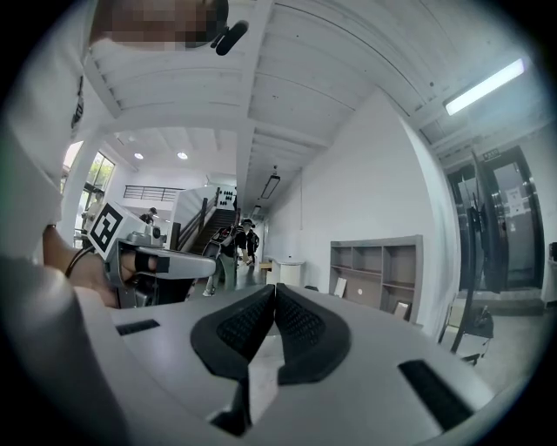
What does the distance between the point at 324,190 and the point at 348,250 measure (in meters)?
0.96

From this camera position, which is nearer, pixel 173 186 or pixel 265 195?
pixel 265 195

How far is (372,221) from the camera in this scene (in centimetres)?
106.3

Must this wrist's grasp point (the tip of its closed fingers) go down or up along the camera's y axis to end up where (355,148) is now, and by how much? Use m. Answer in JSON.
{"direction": "up", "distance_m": 0.873}

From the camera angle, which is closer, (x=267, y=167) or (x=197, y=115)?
(x=197, y=115)

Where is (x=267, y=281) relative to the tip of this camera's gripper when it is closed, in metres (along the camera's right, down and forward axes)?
(-0.243, 1.174, 2.356)

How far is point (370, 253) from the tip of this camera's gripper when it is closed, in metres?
1.26

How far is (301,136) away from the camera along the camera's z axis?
161.5cm

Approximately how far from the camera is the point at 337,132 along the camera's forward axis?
63.29 inches

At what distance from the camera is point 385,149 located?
0.92 meters

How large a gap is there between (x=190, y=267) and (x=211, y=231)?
5.34 metres

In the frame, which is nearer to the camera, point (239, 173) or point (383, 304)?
point (383, 304)

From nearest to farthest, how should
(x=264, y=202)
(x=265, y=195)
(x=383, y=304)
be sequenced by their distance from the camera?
(x=383, y=304) → (x=265, y=195) → (x=264, y=202)

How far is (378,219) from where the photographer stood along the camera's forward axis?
3.289 ft

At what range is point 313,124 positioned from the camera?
1584 millimetres

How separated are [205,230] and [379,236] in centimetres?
533.0

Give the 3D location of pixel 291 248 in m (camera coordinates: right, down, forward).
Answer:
(0.252, 0.618, 2.782)

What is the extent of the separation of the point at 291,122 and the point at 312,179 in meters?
1.01

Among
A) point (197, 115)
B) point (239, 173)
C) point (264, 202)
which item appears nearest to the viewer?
point (197, 115)

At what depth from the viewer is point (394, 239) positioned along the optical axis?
82.3 cm

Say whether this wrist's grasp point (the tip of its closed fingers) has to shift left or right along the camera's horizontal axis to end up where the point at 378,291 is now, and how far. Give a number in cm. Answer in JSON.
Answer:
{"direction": "right", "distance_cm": 83.4}

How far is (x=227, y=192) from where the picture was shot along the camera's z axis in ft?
25.43

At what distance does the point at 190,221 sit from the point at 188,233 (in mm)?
376

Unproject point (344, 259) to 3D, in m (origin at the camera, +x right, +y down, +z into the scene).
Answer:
(0.701, 0.430, 1.330)

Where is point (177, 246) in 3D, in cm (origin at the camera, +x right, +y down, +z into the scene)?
(-237.0, 60.1, 254.5)

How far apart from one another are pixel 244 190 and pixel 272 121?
2642mm

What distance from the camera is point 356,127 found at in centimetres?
125.1
